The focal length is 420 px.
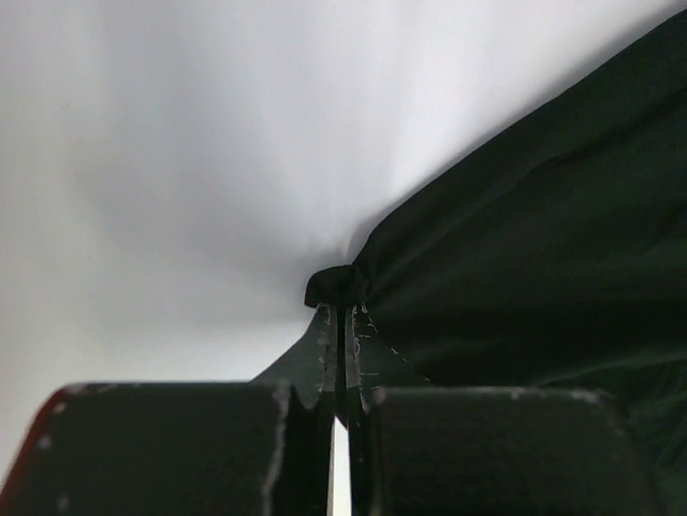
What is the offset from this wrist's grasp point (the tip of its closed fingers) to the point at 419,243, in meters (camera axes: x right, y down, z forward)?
(0.028, -0.024, 0.001)

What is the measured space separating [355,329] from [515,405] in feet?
0.262

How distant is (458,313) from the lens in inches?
6.70

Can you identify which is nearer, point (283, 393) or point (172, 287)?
point (283, 393)

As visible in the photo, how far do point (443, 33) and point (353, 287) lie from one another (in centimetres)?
8.7

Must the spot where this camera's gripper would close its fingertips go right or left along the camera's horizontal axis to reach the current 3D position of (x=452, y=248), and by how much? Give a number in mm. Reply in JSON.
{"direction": "right", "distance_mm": 41}

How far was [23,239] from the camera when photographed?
0.401 ft

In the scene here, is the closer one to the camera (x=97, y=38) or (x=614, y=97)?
(x=97, y=38)

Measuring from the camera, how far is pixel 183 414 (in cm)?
3.3

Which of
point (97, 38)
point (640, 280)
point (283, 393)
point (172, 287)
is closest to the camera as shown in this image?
point (283, 393)

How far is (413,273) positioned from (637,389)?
0.473ft

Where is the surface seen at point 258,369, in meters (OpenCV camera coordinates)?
(-0.034, 0.041, 0.158)

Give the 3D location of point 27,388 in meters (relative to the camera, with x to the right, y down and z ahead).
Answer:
(-0.107, 0.042, 0.139)

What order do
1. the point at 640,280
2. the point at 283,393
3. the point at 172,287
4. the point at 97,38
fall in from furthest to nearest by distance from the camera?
the point at 640,280, the point at 172,287, the point at 97,38, the point at 283,393

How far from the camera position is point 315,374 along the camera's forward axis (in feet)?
0.272

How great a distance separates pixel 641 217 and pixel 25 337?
229 millimetres

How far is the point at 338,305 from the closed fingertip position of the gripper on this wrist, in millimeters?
12

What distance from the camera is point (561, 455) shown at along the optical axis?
31mm

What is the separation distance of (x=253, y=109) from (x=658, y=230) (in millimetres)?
167

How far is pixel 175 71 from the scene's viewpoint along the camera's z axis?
116 millimetres

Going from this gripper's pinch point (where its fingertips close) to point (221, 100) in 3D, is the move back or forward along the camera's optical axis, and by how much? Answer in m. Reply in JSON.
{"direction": "back", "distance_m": 0.028}

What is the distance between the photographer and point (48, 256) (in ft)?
0.412

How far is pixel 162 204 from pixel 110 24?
49 millimetres

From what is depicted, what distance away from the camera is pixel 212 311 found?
0.474 ft

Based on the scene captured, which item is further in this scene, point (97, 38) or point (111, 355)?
point (111, 355)

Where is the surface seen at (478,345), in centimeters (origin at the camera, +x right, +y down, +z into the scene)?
(5.6, 3.6, 17.9)

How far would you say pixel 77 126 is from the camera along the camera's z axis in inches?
4.53
